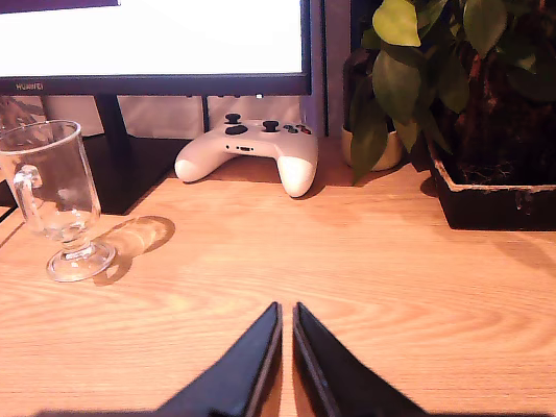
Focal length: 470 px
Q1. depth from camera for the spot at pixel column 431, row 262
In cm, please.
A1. It's 38 cm away.

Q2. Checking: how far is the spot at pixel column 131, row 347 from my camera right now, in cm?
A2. It's about 31 cm away.

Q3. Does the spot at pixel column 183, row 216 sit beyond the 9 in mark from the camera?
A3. yes

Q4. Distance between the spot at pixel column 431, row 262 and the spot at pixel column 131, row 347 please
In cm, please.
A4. About 23 cm, straight-line.

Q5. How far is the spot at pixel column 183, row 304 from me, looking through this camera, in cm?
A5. It's about 34 cm away.

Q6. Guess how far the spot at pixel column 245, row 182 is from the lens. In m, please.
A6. Estimated at 0.51 m.

